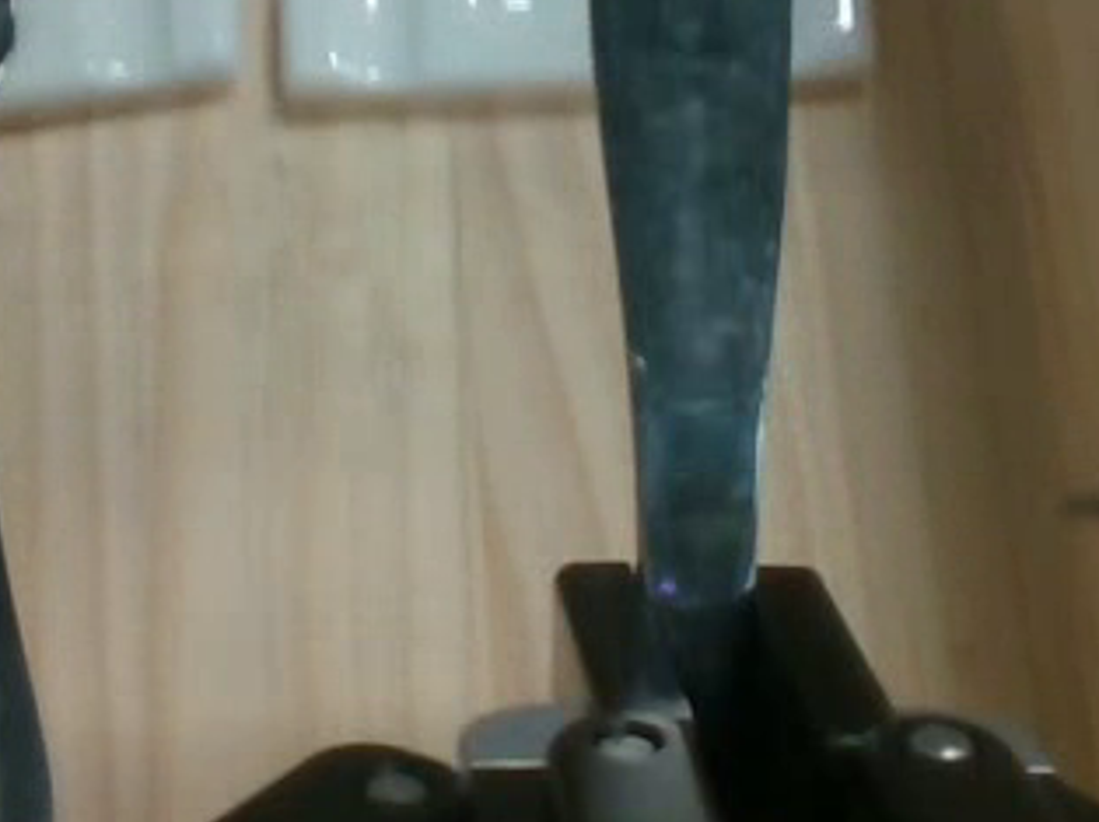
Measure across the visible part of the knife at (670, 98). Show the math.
Real span ≈ 1.4 cm
Endpoints: (600, 97), (785, 102)
Apparent span = sqrt((785 - 600)^2 + (102 - 97)^2) = 185 px
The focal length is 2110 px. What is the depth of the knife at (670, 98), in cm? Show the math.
Distance = focal length * real span / apparent span = 2110 * 1.4 / 185 = 16.0 cm
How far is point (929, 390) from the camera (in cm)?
38.4
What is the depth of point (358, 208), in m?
0.401
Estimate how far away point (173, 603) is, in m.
0.384
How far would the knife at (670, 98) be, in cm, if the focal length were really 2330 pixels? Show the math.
Distance = focal length * real span / apparent span = 2330 * 1.4 / 185 = 17.6 cm
